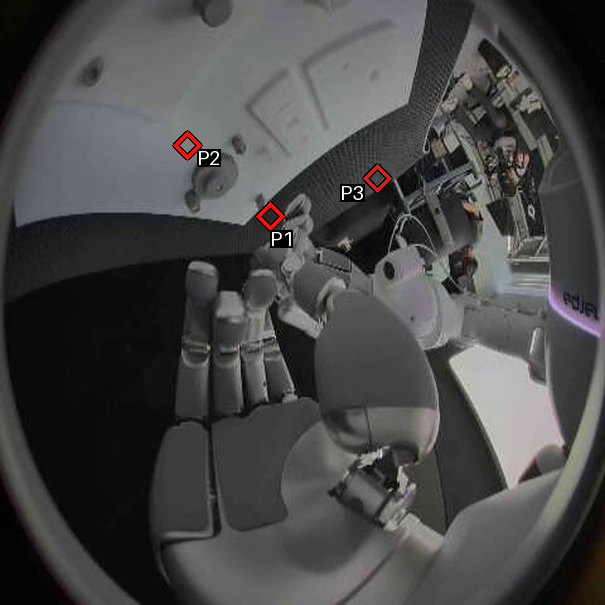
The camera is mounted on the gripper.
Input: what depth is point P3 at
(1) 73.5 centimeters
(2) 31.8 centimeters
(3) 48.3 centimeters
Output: 3
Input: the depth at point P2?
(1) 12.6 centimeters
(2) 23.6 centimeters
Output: 1
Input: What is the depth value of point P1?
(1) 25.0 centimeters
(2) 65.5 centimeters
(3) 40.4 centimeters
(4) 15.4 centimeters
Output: 3
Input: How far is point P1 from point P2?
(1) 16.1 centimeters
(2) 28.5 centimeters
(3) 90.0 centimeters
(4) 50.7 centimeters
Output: 2
